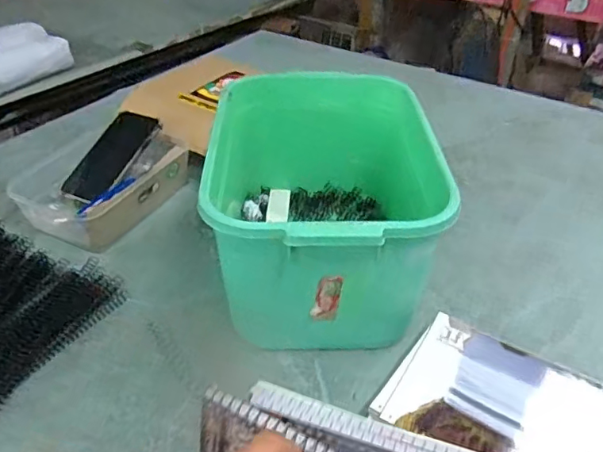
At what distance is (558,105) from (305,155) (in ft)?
2.15

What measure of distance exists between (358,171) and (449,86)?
50.5 cm

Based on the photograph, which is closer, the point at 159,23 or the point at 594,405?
the point at 594,405

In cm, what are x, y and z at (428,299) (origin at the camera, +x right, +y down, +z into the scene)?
(15.2, 8.8, 63.5)

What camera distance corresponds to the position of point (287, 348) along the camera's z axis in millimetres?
575

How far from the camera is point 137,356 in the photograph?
56.4 centimetres

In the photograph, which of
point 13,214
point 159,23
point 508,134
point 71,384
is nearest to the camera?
point 71,384

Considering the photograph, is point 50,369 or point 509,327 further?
point 509,327

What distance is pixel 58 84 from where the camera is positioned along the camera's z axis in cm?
152.6

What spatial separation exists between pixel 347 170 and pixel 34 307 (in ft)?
1.49

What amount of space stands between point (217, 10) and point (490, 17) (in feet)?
3.92

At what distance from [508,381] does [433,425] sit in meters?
0.09

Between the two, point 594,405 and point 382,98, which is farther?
point 382,98

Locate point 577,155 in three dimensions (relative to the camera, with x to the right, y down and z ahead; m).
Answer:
(0.484, -0.125, 0.935)

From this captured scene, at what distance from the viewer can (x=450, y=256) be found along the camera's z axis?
683 mm

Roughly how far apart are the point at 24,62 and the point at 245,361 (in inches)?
49.09

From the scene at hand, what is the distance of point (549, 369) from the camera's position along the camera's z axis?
19.86 inches

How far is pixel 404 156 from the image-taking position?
2.157 feet

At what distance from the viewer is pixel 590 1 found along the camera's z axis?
1883mm

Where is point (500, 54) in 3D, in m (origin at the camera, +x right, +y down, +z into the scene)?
(0.757, -0.655, 2.024)

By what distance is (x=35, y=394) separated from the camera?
1.715 ft

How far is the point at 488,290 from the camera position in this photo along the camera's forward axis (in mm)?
647

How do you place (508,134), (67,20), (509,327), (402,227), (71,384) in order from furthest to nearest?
(67,20), (508,134), (509,327), (71,384), (402,227)
